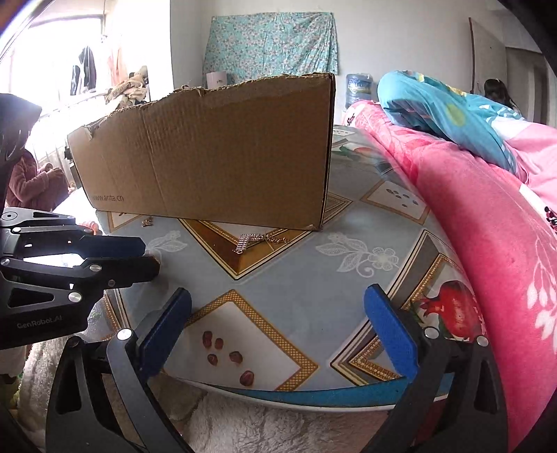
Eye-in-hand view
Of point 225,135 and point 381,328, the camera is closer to point 381,328.
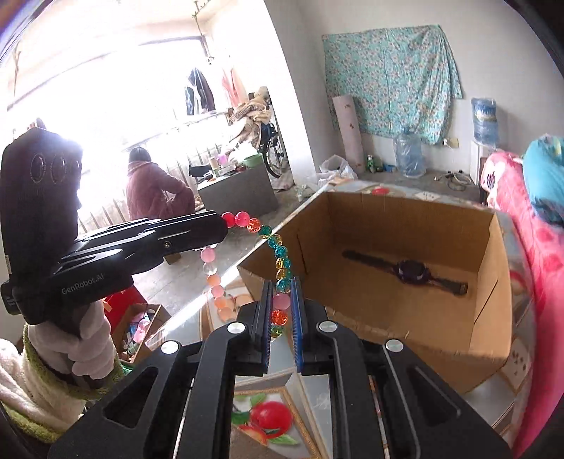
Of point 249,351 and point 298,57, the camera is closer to point 249,351.
